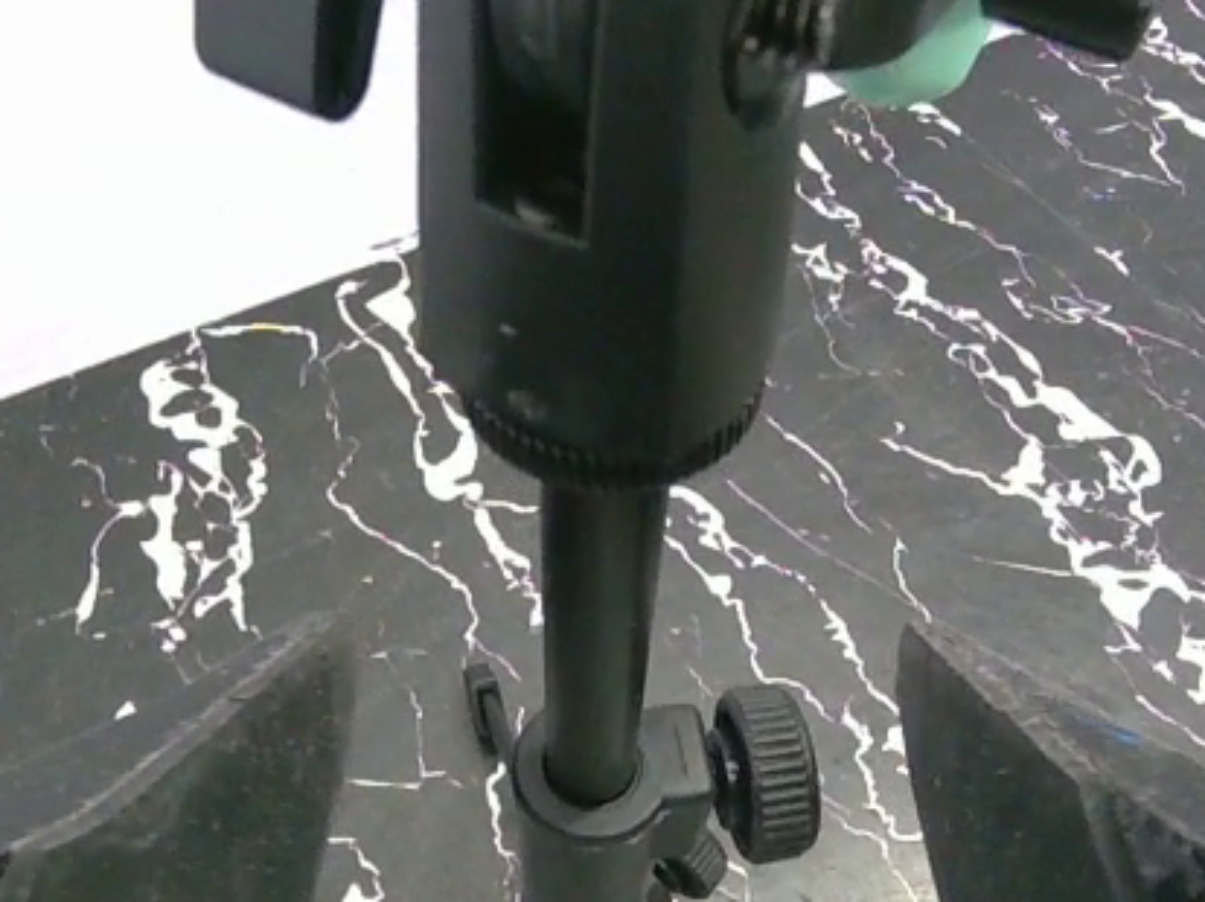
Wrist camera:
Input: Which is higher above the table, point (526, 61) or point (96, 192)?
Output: point (526, 61)
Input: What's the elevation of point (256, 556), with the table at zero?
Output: approx. 0.0 centimetres
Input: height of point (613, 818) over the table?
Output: approx. 16.5 centimetres
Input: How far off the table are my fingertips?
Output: approx. 15.8 centimetres
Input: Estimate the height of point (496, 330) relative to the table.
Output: approx. 24.5 centimetres
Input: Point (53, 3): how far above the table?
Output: approx. 11.4 centimetres
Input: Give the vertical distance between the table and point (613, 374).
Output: approx. 24.4 centimetres
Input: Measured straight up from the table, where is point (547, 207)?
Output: approx. 25.2 centimetres
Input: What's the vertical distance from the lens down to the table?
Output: approx. 29.1 centimetres
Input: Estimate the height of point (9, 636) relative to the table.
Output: approx. 0.0 centimetres
